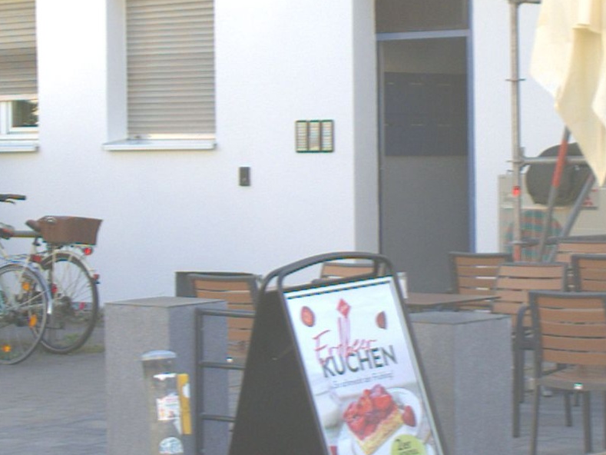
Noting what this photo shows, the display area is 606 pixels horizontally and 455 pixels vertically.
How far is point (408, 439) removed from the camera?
10.3 metres

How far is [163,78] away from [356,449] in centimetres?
1225

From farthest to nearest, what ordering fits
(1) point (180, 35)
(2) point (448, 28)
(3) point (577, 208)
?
(1) point (180, 35), (2) point (448, 28), (3) point (577, 208)

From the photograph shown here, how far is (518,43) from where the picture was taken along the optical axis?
19772 mm

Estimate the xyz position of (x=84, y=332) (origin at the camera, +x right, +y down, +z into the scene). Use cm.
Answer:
(-154, 74, 1856)

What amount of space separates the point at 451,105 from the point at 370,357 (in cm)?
1140

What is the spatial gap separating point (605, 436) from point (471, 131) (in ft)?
26.9

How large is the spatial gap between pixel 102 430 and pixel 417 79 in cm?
762

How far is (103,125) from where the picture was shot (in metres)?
22.2

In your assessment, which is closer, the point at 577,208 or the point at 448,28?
the point at 577,208

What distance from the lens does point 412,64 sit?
69.5 feet

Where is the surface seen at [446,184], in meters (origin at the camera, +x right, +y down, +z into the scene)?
(1.17, -0.35, 21.57)

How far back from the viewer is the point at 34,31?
23.1 meters

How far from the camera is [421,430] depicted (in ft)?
33.8

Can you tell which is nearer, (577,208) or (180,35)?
(577,208)

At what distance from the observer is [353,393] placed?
10.2 metres

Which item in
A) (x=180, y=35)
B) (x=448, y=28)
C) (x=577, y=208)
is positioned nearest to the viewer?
(x=577, y=208)

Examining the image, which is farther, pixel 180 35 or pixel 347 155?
pixel 180 35

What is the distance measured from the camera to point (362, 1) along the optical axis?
66.8 feet

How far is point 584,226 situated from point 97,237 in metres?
3.37

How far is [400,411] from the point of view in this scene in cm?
1030

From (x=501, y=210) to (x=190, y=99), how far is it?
10.8 ft

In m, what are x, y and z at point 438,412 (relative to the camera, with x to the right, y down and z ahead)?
(0.53, 0.72, 10.44)
